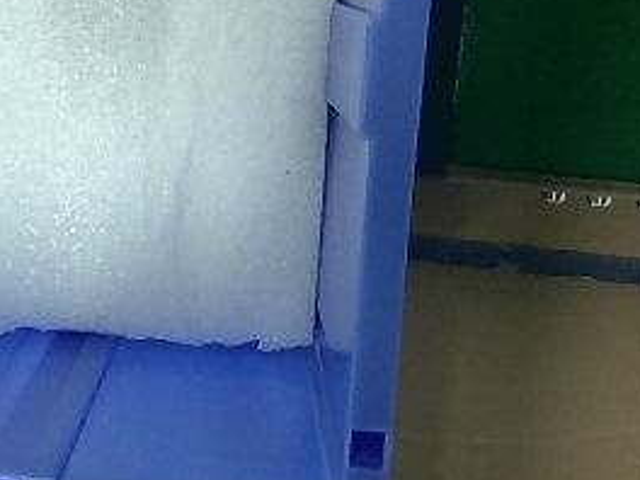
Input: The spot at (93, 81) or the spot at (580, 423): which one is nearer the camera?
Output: the spot at (93, 81)
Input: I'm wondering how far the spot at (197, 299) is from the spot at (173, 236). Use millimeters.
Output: 24 mm
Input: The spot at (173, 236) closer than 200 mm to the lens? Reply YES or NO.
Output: NO
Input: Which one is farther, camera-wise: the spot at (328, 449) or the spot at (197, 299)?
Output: the spot at (197, 299)
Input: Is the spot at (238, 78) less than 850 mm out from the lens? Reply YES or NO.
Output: YES
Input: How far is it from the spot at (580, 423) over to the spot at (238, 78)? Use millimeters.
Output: 187 mm
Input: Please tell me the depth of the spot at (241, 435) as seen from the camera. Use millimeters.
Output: 338 mm
